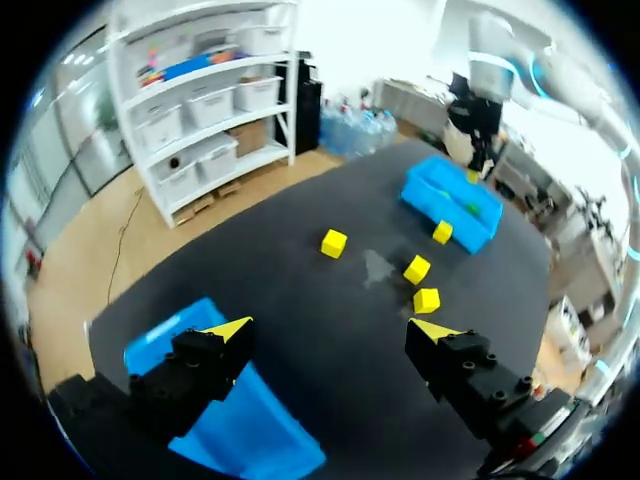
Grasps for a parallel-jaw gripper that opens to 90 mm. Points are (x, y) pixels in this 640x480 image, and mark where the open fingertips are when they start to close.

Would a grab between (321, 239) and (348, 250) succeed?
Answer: Yes

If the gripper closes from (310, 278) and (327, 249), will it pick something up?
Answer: No

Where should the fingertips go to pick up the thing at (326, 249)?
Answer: [[319, 241], [348, 253]]

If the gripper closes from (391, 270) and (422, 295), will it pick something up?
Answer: No

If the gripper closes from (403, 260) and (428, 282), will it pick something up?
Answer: Yes

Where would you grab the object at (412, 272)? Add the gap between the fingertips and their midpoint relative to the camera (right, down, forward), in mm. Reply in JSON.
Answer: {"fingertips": [[402, 264], [426, 281]], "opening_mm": 51, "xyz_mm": [145, 49, 339]}

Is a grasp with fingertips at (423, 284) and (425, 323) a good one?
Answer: Yes

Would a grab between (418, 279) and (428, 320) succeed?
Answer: No

